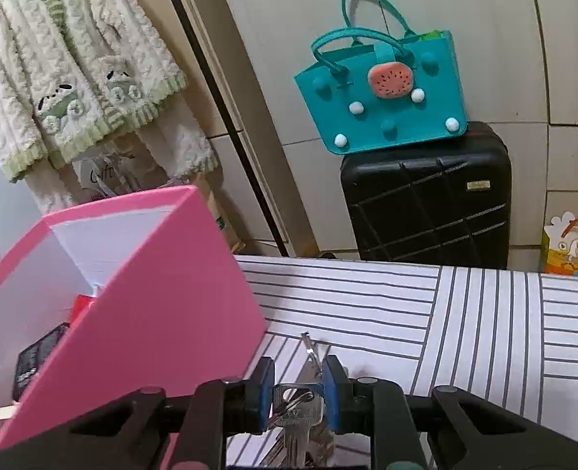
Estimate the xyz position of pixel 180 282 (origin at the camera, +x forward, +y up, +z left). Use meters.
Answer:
(0.170, -0.022, 0.053)

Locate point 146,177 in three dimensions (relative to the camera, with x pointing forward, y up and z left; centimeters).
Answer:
(135.0, 23.9, 55.8)

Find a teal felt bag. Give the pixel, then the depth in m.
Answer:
(384,93), 0.624 m

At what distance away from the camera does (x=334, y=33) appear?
0.495 metres

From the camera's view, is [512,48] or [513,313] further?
[512,48]

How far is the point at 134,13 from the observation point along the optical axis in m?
0.843

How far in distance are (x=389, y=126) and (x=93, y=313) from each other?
67.3 cm

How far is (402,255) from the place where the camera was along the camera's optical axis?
30.81 inches

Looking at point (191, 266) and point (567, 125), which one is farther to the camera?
point (567, 125)

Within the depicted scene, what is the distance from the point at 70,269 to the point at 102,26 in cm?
88.4

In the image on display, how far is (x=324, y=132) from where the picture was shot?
0.741m

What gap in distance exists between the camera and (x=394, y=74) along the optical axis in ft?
1.935

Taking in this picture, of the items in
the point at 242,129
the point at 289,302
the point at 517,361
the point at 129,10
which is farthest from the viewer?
the point at 242,129

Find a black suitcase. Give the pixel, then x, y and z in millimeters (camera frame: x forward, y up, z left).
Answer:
(428, 200), at (693, 74, -277)

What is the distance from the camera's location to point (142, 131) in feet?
3.508

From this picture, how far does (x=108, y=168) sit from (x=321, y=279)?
139.5 centimetres

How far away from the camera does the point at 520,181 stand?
0.812 m

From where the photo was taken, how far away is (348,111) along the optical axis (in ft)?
2.286

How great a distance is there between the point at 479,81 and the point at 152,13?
939mm
